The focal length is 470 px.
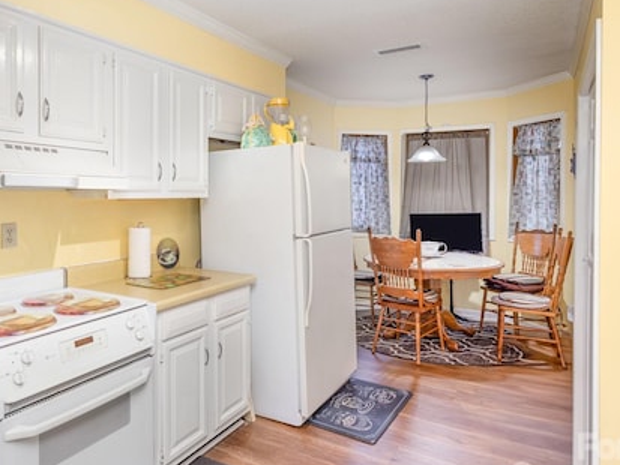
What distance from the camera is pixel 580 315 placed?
2.50 meters

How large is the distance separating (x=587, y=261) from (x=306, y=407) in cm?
170

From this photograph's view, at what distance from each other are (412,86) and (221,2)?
2899 millimetres

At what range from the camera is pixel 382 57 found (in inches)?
158

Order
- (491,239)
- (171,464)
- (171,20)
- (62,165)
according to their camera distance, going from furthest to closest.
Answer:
1. (491,239)
2. (171,20)
3. (171,464)
4. (62,165)

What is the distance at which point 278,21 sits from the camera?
10.0 feet

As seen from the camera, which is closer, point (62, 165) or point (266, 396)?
point (62, 165)

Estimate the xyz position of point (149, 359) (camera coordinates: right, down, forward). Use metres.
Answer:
(-0.74, 0.58, 2.10)

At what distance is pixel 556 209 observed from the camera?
199 inches

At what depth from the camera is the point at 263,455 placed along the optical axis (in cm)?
260

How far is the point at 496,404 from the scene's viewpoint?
133 inches

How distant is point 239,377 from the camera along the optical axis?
9.17 feet

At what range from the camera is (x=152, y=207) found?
9.31 ft

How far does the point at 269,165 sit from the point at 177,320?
42.4 inches

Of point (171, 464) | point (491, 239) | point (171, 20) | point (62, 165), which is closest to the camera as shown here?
point (62, 165)

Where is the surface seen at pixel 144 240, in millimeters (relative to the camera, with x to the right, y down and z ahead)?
(-960, 47, 2620)

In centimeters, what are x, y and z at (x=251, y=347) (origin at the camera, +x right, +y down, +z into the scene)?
(-38, 72, 300)

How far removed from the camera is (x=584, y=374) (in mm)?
2483

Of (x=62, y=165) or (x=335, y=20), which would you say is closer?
(x=62, y=165)

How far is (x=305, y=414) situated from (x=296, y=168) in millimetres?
1479

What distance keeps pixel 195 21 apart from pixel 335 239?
5.60 ft

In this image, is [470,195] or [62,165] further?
[470,195]

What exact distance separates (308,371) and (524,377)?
6.17 feet
